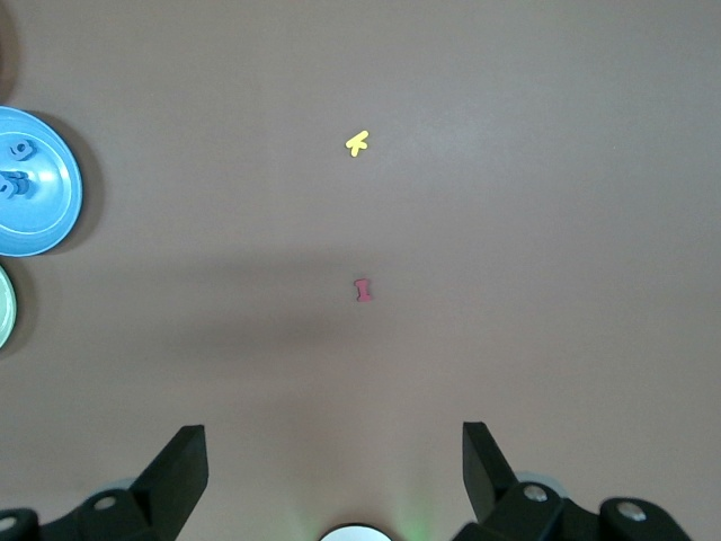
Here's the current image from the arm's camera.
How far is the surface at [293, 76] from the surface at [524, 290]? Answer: About 0.437 m.
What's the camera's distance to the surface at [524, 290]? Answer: Approximately 0.629 m.
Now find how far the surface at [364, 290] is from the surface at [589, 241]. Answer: 0.327 m
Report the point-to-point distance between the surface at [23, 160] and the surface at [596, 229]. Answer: Somewhere around 0.803 m.
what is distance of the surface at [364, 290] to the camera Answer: The camera is 0.630 m from the surface at [364, 290].
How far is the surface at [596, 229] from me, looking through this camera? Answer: Looks like 0.610 m.
